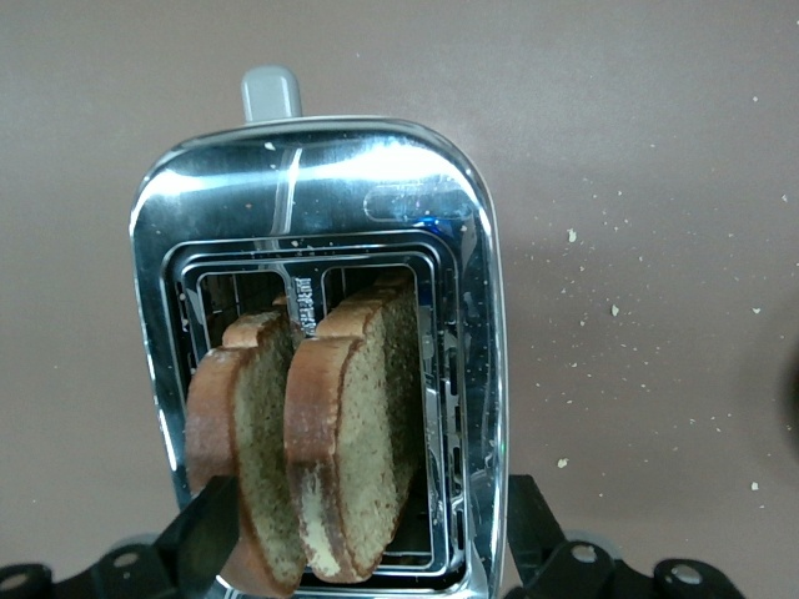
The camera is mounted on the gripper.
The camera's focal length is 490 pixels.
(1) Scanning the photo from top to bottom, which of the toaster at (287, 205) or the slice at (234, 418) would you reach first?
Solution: The toaster.
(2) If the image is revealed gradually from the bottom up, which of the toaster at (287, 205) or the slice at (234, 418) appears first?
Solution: The slice.
